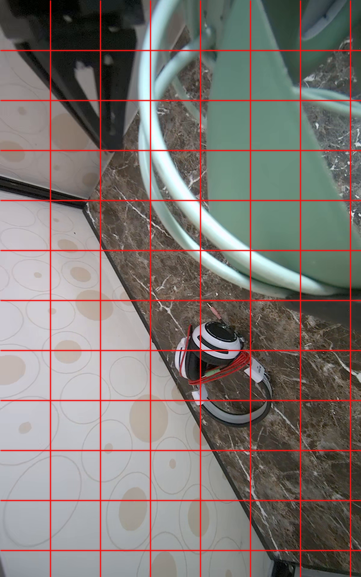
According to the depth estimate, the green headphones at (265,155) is 5.7 centimetres from the camera.
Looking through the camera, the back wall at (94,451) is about 40.4 centimetres away.
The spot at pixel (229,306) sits 46.3 centimetres from the camera.
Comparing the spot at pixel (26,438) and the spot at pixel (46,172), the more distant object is the spot at pixel (46,172).
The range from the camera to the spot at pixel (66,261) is 61.9 centimetres.
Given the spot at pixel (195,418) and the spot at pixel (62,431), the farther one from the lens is the spot at pixel (195,418).
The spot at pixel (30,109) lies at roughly 51.1 centimetres from the camera.
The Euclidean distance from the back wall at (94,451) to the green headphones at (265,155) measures 53.3 centimetres.
